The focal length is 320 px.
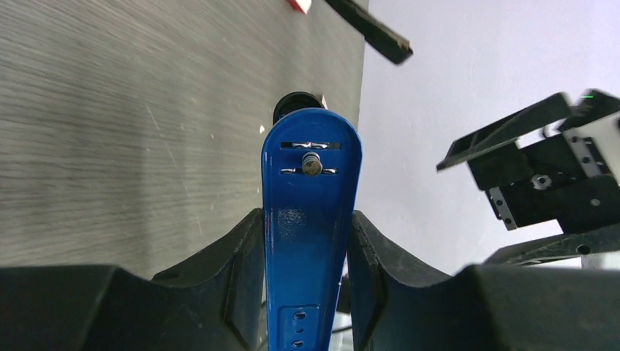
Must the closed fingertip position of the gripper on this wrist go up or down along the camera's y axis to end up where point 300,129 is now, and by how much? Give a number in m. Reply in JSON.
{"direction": "up", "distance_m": 0.034}

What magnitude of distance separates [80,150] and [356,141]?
133mm

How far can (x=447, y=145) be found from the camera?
0.77 m

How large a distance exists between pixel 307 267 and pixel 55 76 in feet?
0.46

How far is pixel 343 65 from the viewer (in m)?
0.61

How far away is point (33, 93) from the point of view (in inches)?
5.14

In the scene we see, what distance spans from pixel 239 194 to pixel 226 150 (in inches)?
1.89

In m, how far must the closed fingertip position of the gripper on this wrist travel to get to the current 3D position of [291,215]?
0.03

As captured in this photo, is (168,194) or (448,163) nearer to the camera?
(168,194)

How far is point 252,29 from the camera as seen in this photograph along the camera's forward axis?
11.31 inches

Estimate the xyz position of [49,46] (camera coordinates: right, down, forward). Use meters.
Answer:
(-0.112, -0.056, 0.134)

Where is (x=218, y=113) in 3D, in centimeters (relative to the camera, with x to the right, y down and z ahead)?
(-7.2, -5.1, 25.2)

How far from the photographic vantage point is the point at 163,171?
20.2 cm

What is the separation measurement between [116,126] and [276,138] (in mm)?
111

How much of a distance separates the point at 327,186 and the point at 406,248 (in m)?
0.74

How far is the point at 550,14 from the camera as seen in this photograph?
27.64 inches

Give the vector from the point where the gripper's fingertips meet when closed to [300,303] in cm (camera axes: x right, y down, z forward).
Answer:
(-0.2, 4.2, 0.1)

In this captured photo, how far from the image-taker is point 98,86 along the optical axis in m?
0.16

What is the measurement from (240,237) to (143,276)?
129 millimetres

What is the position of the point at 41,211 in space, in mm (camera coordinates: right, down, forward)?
(-118, 15, 137)

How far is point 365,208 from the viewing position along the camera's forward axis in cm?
82.9

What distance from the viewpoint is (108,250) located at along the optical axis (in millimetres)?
170

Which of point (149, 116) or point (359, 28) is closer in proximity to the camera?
point (149, 116)

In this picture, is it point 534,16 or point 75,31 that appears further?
point 534,16

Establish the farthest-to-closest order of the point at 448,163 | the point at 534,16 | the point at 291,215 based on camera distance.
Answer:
the point at 534,16 > the point at 448,163 > the point at 291,215

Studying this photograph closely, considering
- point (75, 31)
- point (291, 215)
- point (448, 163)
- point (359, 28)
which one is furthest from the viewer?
point (359, 28)

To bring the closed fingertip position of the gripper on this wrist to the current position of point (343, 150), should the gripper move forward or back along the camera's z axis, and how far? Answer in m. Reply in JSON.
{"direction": "back", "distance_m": 0.038}
